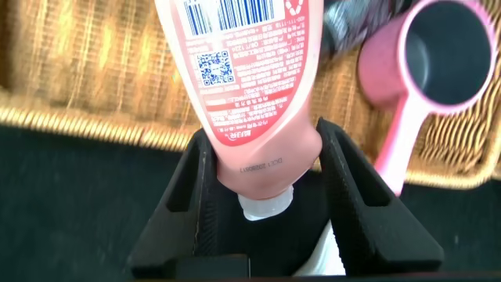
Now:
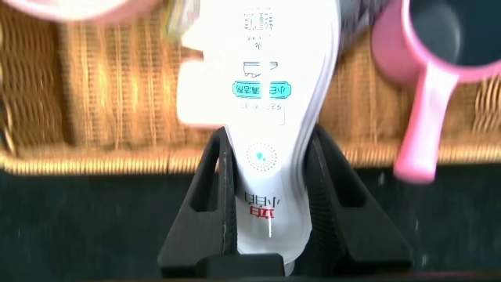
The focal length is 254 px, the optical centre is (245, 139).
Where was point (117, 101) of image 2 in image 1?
[81, 51]
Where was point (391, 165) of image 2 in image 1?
hidden
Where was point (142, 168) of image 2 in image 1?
[106, 136]
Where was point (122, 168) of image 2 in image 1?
[81, 130]
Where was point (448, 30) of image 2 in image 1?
[421, 66]
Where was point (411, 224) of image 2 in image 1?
hidden
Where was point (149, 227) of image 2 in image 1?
[92, 203]
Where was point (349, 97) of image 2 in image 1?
[329, 105]
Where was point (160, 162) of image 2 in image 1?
[129, 132]
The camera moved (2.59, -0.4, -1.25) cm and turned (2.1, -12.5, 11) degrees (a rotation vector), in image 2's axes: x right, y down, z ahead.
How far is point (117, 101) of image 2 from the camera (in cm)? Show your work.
Match in image 1: (81, 51)
Lens distortion: small
Corrected for the turn = (81, 51) rotated by (-2.1, 12.5, -11) degrees = (141, 94)
Disparity in x = 141 − 117 = 24 px
Pixels from centre = 141 − 245 = -104 px
Depth = (focal length × move right − pixels from centre × move ahead) / disparity = (254 × 2.59 − (-104) × (-1.25)) / 24 = (657.86 − 130) / 24 = 527.86 / 24 = 22.0 cm
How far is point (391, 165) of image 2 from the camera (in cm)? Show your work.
Match in image 1: hidden, so can't triangulate
Depth ≈ 23.9 cm
